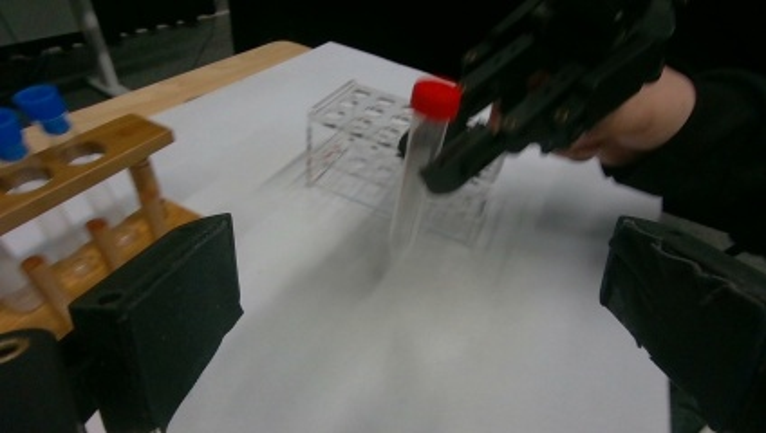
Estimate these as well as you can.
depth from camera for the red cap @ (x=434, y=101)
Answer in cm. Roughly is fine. Close to 16 centimetres.
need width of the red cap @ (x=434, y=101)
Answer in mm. That'd be about 19 millimetres.
